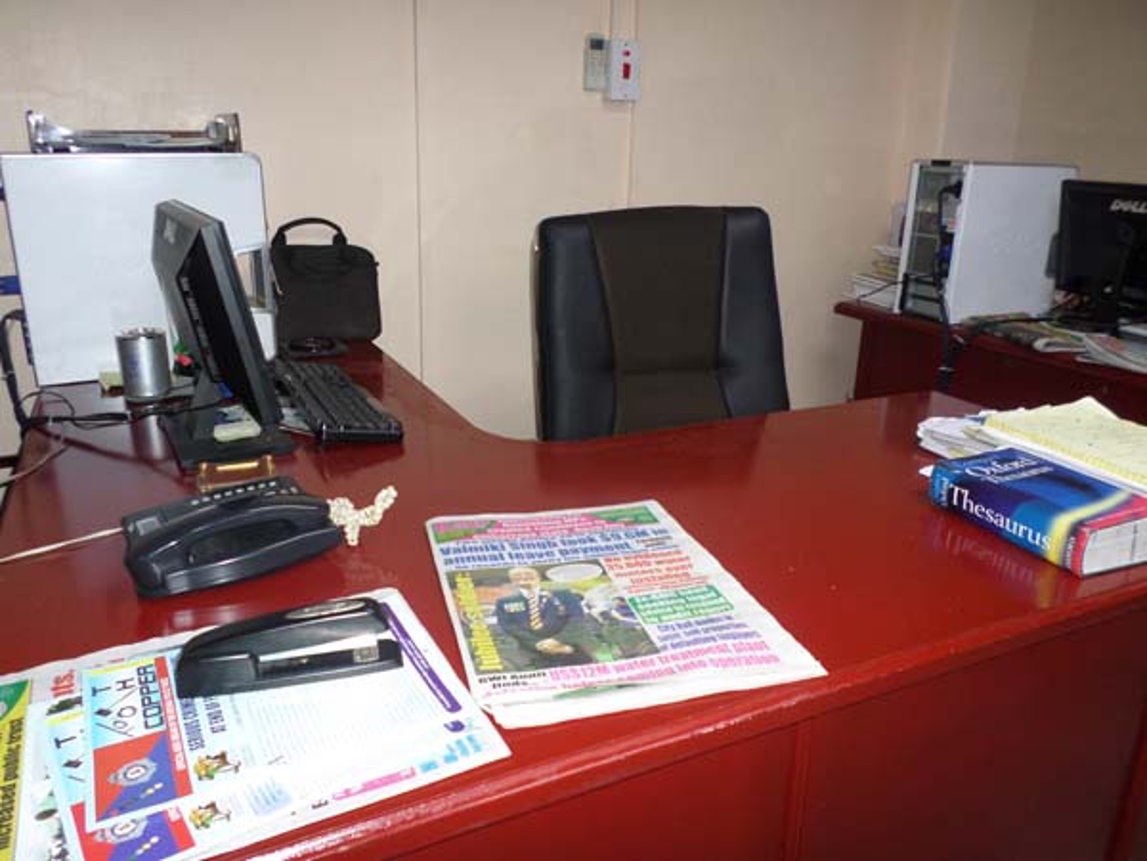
How far would I have to move to get from the newspaper at pixel column 599, row 613 to the telephone handset at pixel column 226, row 536 in a straight line? Approximately 37 cm.
Calculate the distance from the monitor stand at pixel column 201, row 433 to the desktop computer tower at pixel column 979, row 238. Approximately 170 cm.
Checking: how far is the desktop computer tower at pixel column 979, row 238 from my camera right now? Approximately 259 cm.
Checking: how far is the monitor stand at pixel column 201, row 433 from my camera right now? Approximately 156 cm.
how far is it the black stapler at pixel column 289, row 649 to the black monitor at pixel column 213, row 337 Approximately 50 cm.
Guess how far the black monitor at pixel column 213, row 337 is from the lens. Approximately 143 cm.
For the log: distance between point column 564, row 305 and point column 153, row 73? Approximately 95 cm.
